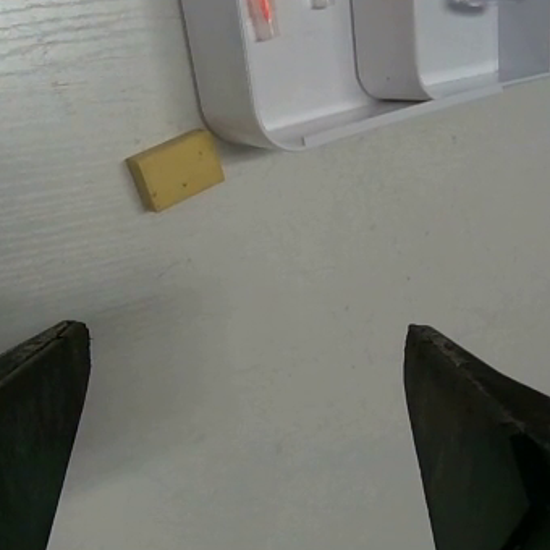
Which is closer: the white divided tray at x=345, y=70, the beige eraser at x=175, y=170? the beige eraser
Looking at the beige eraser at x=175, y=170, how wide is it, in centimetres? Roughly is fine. 2 centimetres
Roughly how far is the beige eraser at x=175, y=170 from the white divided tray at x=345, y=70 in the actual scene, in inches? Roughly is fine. 4 inches
